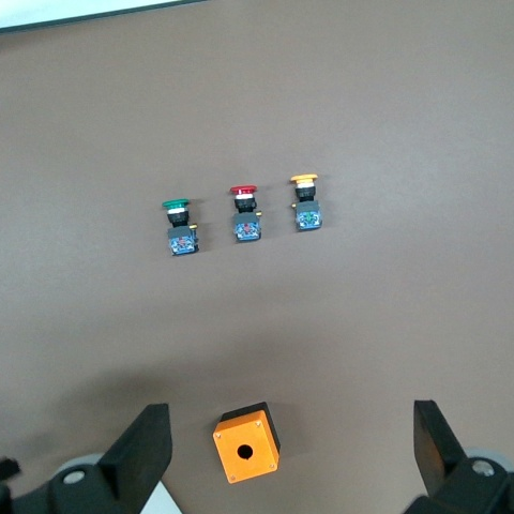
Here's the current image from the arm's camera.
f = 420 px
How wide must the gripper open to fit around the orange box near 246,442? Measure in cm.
Approximately 8.4 cm.
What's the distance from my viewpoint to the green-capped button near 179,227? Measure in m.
Its depth is about 0.584 m.
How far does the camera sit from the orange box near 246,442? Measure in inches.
The camera is 22.7 in from the orange box near 246,442.
